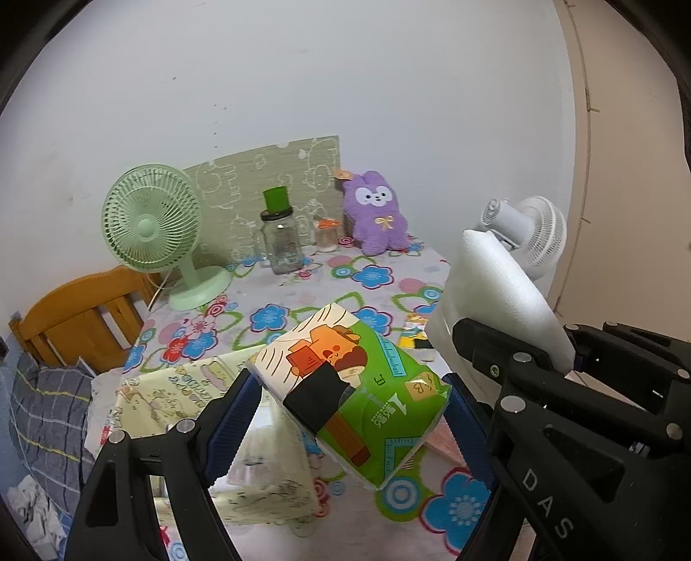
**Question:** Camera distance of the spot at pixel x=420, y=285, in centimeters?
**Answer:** Depth: 49.3 cm.

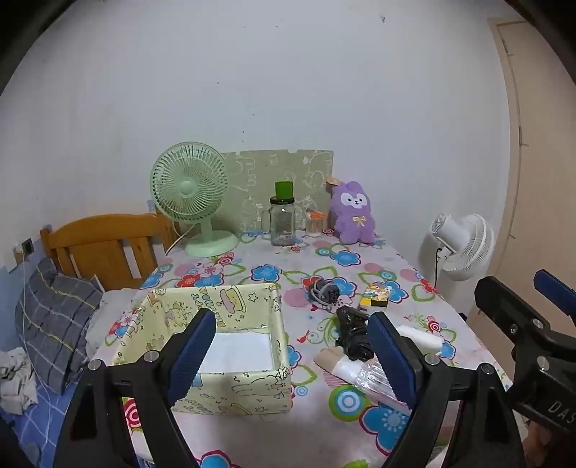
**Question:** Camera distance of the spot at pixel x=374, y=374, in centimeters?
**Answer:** Depth: 23.4 cm.

